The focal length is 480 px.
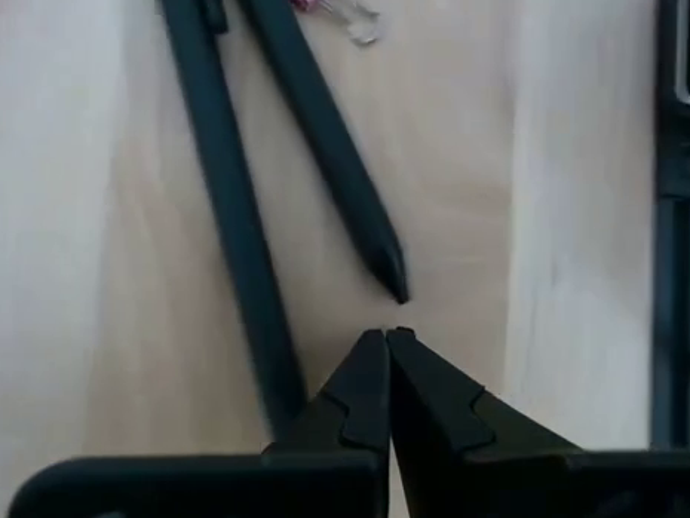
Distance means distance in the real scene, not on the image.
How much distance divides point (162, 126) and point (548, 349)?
9.8cm

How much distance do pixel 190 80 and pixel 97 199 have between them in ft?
0.095

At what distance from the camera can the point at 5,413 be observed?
0.085 m

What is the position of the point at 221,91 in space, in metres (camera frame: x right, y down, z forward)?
(-0.024, -0.033, 0.094)

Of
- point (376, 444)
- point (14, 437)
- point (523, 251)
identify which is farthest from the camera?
point (523, 251)

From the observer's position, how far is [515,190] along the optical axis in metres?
0.112

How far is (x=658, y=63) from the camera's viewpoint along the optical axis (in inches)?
4.86

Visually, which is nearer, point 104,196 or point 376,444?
point 376,444

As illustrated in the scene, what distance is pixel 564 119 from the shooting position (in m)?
0.115

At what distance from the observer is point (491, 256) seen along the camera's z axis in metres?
0.109

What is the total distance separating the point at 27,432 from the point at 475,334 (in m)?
0.091

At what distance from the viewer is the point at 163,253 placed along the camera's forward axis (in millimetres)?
93

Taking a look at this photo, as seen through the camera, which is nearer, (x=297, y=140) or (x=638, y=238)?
(x=297, y=140)

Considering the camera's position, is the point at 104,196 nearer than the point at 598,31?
Yes

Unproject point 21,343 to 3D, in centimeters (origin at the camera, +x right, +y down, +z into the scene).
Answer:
(-5.9, 1.5, 8.6)

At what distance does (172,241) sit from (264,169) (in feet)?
0.076

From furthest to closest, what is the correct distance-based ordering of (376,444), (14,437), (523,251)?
(523,251), (14,437), (376,444)

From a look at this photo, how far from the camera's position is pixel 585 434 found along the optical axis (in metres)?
0.115

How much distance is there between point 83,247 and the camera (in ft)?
0.295

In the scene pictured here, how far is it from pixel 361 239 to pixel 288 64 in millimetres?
38

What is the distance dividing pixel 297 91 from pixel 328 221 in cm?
2.7

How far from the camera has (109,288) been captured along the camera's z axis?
9.1 centimetres

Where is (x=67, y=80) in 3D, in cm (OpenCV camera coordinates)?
(-5.3, -3.4, 8.9)
